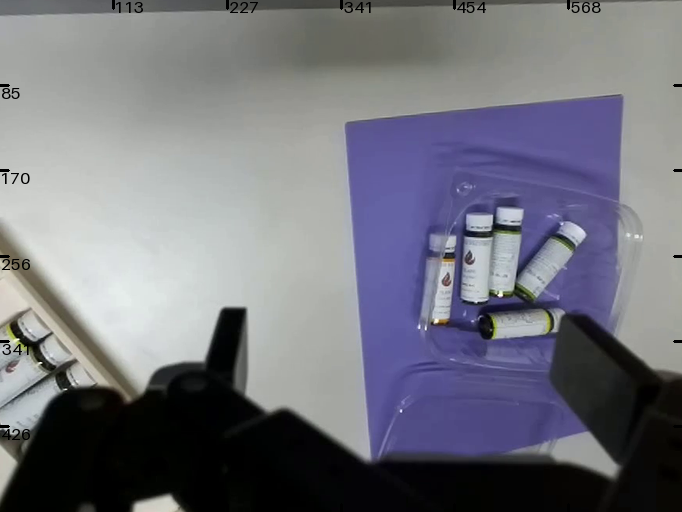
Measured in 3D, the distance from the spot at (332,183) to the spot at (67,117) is 20.5cm.
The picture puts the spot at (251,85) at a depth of 43.5cm.
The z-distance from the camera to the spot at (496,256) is 51.2cm.
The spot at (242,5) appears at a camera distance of 42.1cm.
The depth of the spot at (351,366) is 50.9cm.
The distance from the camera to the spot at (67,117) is 39.9cm.
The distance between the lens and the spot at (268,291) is 47.2cm.
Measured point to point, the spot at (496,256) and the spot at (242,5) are 29.2cm apart.
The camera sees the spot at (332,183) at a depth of 47.0cm.
